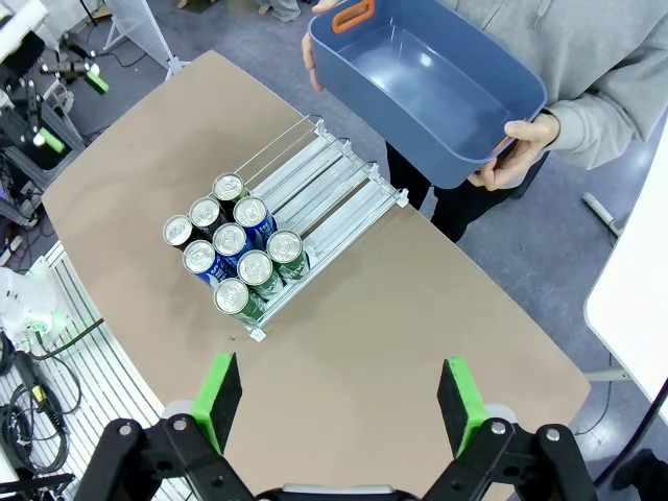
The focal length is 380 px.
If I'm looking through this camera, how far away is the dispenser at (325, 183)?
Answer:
Around 28.1 in.
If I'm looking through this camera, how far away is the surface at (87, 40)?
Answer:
Around 83.8 in.
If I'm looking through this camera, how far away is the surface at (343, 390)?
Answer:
Around 24.0 in.
